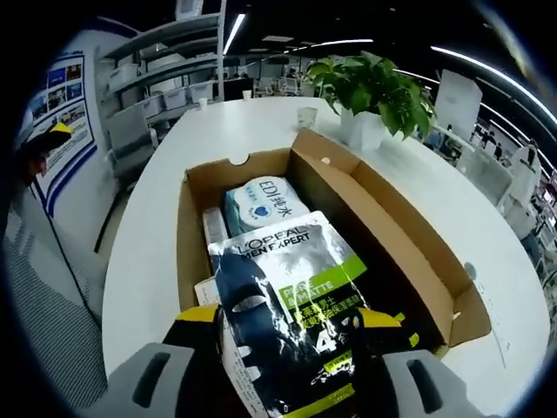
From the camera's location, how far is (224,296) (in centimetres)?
12.4

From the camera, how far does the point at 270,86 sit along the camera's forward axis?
4443 mm

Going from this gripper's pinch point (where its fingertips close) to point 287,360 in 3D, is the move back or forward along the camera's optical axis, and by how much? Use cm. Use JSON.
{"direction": "back", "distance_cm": 3.4}

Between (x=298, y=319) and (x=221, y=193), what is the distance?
0.201 metres

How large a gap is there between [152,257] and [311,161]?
10.40 inches

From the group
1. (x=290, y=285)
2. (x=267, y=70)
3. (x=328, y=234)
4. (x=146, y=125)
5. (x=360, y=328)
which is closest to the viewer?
(x=360, y=328)

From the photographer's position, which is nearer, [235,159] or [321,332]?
[321,332]

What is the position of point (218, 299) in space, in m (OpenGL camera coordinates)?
(-0.052, -0.057, -0.123)

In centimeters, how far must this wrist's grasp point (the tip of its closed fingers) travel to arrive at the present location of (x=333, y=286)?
2.6

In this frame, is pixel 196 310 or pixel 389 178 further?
pixel 389 178

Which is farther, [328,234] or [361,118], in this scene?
[361,118]

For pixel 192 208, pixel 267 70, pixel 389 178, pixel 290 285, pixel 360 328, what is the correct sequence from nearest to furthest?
pixel 360 328 < pixel 290 285 < pixel 192 208 < pixel 389 178 < pixel 267 70

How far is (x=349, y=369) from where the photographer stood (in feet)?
0.286

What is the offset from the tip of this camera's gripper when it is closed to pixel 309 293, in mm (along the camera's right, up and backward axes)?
(5, 4, -1)

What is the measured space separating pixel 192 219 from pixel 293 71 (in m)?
6.696

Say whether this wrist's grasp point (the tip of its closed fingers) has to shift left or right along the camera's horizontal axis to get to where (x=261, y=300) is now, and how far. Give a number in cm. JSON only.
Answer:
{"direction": "left", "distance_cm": 3.0}

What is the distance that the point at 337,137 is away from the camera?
1.840 ft

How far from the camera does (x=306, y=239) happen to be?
16.5cm

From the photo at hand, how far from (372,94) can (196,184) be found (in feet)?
1.425

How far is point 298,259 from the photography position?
0.150 metres

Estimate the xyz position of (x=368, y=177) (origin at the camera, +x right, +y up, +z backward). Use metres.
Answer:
(0.149, 0.085, -0.308)

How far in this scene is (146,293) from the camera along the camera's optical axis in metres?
0.173

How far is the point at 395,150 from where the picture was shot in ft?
1.805

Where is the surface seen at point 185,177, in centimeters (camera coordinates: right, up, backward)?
(-12.6, 5.8, -19.9)

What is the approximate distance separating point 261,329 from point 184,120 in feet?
3.543

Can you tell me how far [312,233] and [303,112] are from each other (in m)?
0.525

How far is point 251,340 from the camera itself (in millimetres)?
102
